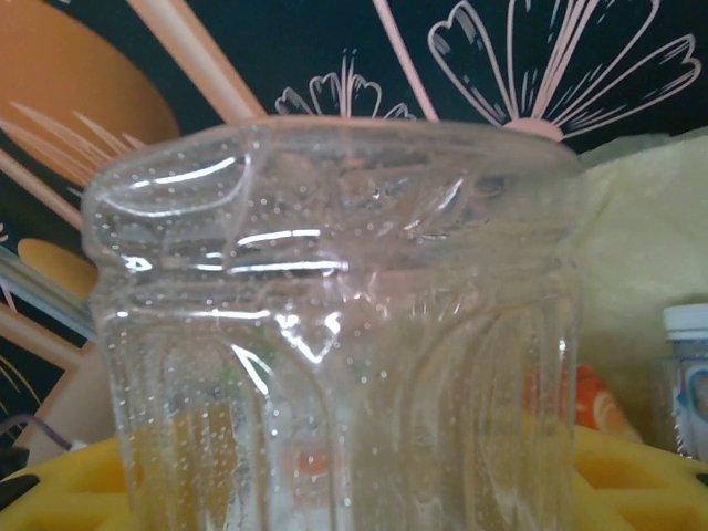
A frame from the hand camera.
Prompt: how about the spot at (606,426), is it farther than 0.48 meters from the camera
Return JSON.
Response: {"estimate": false}

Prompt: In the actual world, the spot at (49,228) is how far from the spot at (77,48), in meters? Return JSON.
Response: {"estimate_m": 0.350}

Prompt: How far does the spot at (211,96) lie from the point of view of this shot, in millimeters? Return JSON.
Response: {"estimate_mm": 371}

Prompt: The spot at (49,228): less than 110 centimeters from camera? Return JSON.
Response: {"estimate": true}

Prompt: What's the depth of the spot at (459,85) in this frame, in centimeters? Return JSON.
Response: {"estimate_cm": 30.9}

